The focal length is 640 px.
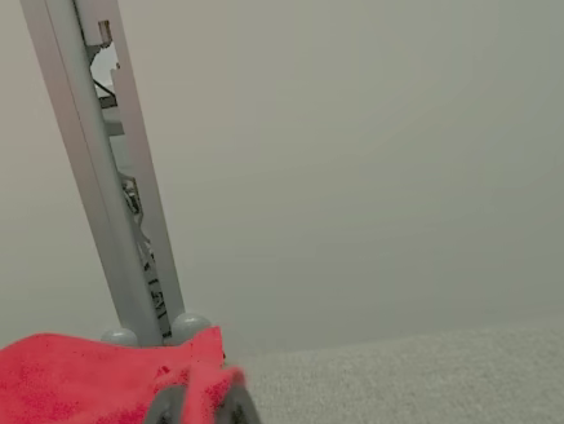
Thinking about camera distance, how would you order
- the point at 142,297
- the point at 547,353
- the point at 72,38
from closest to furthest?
the point at 547,353 → the point at 72,38 → the point at 142,297

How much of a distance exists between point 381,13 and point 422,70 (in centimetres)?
5.3

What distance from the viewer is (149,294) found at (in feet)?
1.90

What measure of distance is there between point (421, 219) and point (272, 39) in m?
0.19

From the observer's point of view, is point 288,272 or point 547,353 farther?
point 288,272

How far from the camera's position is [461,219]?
563mm

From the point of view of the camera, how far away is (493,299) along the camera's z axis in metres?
0.59

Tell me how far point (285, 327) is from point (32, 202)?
10.16 inches

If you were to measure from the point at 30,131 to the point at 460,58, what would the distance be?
335 mm

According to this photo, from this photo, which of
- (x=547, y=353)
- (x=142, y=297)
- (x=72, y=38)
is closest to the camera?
(x=547, y=353)

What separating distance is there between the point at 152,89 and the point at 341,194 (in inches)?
6.93

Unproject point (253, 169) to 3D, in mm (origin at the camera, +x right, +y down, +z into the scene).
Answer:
(-25, -34, 539)

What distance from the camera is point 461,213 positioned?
1.841 ft

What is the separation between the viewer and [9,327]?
1.859 ft

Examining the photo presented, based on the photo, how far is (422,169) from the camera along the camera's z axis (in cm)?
54.5

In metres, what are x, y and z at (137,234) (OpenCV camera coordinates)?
(-0.129, 0.019, 0.557)

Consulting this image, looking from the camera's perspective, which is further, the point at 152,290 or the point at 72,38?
the point at 152,290

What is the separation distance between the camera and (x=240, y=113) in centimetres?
51.9

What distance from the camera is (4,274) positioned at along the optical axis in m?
0.55

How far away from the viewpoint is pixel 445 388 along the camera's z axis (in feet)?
0.93

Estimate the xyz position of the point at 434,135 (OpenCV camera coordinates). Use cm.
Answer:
(11.7, -5.9, 53.4)

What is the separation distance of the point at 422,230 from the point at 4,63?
36.5cm

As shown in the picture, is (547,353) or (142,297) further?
(142,297)
